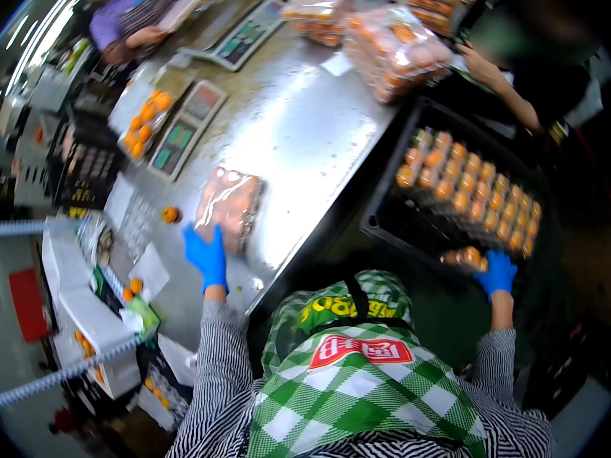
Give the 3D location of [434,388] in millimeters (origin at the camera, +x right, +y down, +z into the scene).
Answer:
(119, 145, 153)

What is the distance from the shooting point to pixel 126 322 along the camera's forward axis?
24.24 inches

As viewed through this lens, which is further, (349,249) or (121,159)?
(349,249)

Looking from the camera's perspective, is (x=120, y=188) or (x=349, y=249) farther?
(x=349, y=249)

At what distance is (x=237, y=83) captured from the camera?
617mm

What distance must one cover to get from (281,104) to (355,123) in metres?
0.215

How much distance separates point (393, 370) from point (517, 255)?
50.6 centimetres

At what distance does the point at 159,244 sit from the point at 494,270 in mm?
966

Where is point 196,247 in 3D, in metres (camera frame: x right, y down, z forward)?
(-0.246, 0.041, 0.486)

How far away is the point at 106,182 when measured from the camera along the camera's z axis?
0.716m

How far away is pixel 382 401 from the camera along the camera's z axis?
12.4 cm

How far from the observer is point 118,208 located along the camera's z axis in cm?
74.5

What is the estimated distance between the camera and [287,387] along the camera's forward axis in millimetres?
203

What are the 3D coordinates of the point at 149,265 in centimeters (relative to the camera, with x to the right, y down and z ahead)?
(-55.6, 12.8, 69.3)

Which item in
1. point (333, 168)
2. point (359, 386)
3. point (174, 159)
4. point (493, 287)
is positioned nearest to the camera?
point (359, 386)

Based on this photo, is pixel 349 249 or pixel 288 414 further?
pixel 349 249

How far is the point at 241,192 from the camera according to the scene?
556mm

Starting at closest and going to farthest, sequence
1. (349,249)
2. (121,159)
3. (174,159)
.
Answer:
(174,159)
(121,159)
(349,249)

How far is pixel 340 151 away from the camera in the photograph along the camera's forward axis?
54.9cm

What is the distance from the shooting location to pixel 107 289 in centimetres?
73.8

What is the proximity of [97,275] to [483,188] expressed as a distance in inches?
57.50

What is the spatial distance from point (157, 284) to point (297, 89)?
30.72 inches

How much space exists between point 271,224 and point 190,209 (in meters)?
0.278
